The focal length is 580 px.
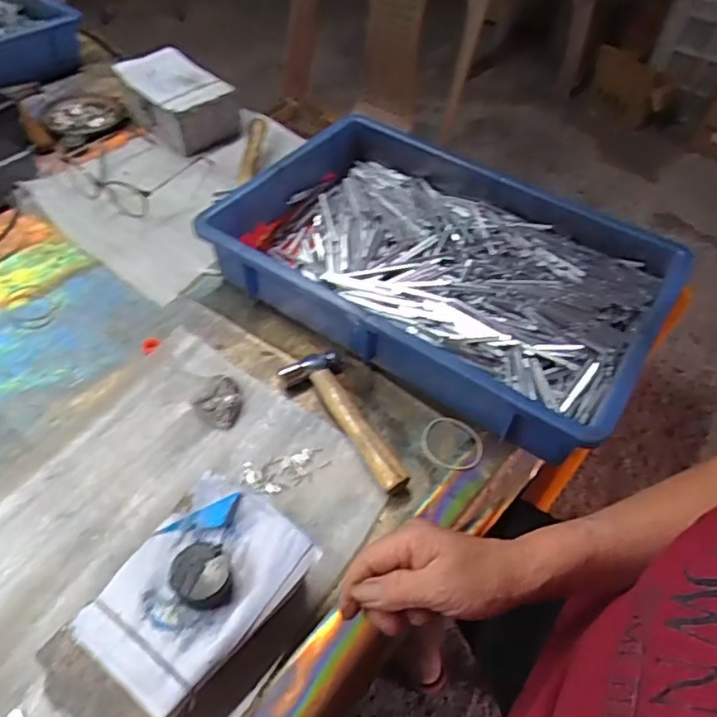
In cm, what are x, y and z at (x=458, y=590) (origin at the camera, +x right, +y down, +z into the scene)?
(5.8, 13.5, 33.4)

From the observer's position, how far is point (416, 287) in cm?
58.2

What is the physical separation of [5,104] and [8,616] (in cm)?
55.7

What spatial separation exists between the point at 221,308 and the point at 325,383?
14.9 centimetres

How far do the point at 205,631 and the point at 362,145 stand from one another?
0.546 m

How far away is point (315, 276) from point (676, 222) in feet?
3.863

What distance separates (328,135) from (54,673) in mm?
574

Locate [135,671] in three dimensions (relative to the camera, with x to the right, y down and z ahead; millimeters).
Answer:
(-135, 189, 348)

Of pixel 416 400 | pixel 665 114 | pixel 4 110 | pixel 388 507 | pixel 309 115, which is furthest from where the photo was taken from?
pixel 665 114

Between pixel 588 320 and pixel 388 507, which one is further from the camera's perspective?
pixel 588 320

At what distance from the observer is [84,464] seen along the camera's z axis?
1.544 feet

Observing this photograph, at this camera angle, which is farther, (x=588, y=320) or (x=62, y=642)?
(x=588, y=320)

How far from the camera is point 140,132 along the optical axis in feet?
2.518

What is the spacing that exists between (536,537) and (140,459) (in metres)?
0.316

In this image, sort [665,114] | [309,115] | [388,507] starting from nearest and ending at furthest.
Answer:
[388,507], [309,115], [665,114]

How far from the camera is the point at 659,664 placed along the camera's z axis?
261 millimetres

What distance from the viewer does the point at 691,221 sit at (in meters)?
1.397

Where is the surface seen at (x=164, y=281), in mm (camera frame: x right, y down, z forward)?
(-207, -82, 615)

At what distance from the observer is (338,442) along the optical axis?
19.82 inches

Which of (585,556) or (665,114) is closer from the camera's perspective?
(585,556)

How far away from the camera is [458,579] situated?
33.6 cm

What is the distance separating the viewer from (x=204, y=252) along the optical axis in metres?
0.623

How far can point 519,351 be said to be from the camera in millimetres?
521
